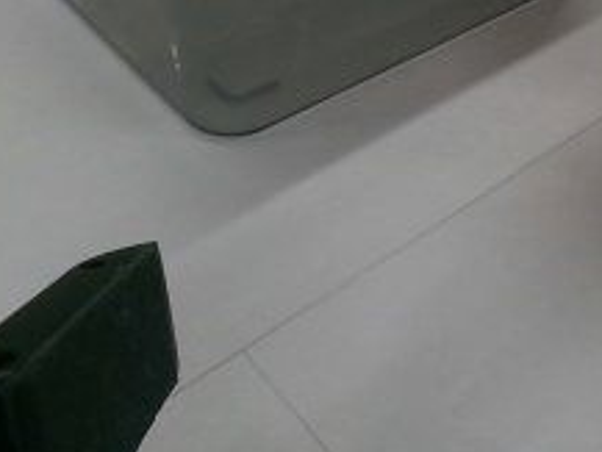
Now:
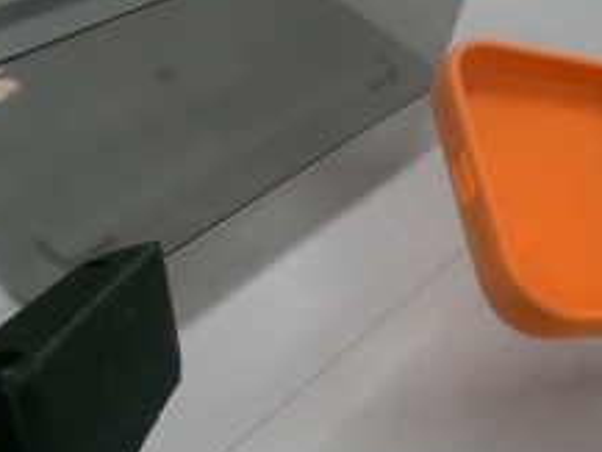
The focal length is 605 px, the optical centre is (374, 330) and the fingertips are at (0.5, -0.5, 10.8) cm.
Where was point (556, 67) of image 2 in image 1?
out of view
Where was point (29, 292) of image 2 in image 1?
[205, 120]
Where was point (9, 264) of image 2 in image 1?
[185, 99]
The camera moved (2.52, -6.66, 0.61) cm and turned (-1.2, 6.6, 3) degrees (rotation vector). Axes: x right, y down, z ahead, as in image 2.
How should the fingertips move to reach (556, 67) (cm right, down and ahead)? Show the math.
Same point in image 1: out of view, so can't triangulate
Estimated depth ≈ 15.7 cm
Right of the camera = (x - centre x) × depth / focal length = (556 - 374) × 15.7 / 605 = 4.7 cm
Down from the camera = (y - centre y) × depth / focal length = (67 - 330) × 15.7 / 605 = -6.8 cm
From the fingertips = (right, down, depth) - fingertips = (4.7, -6.8, 15.7) - (0.5, -0.5, 10.8) = (4.2, -6.3, 4.9) cm
Between the fingers? no
